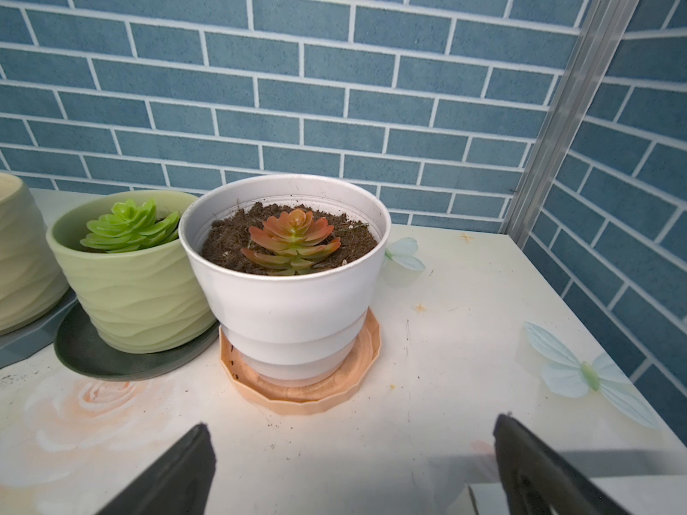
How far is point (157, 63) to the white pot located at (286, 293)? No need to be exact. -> about 0.41 m
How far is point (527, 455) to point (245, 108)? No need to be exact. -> about 0.46 m
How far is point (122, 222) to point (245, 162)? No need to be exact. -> about 0.27 m
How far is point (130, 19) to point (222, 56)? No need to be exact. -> about 0.11 m
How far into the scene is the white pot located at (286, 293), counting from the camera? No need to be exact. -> about 0.15 m
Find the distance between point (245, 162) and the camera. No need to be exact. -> about 0.46 m
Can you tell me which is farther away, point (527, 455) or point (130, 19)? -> point (130, 19)
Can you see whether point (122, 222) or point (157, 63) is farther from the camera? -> point (157, 63)
